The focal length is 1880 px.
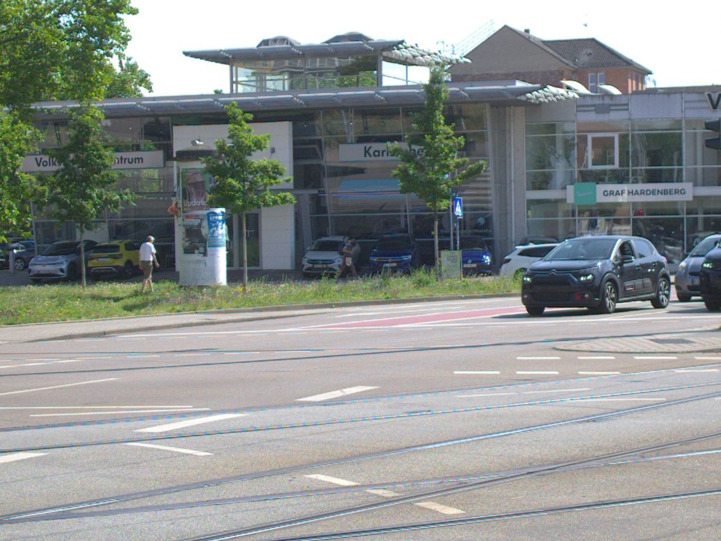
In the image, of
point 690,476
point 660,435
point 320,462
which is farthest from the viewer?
point 660,435

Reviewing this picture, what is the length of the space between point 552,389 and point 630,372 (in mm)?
2295

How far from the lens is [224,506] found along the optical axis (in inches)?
431

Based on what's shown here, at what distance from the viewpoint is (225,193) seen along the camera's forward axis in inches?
2108

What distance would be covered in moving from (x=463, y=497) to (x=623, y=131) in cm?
6714

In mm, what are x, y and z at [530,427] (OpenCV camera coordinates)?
(1370, 1258, 15124)

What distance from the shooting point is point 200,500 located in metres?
11.1

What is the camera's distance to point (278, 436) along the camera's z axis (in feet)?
48.5

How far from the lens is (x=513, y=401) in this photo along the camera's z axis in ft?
57.2

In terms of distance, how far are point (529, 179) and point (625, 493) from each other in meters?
67.6

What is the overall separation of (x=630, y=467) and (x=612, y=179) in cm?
6517

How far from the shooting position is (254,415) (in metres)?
16.5

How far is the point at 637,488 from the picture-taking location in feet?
37.3

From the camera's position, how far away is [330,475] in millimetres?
12289

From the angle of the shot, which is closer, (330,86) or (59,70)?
(59,70)

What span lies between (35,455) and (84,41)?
41.5m

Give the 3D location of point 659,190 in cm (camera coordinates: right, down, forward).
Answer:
(1219, -322, 7669)

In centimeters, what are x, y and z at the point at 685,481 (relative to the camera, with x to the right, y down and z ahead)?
(203, 131, 1174)

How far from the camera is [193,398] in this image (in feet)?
58.9

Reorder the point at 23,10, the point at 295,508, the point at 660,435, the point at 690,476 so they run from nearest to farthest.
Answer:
the point at 295,508
the point at 690,476
the point at 660,435
the point at 23,10

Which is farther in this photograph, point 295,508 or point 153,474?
point 153,474

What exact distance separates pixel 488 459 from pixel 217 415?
4.11 metres

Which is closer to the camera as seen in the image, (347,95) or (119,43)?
(119,43)
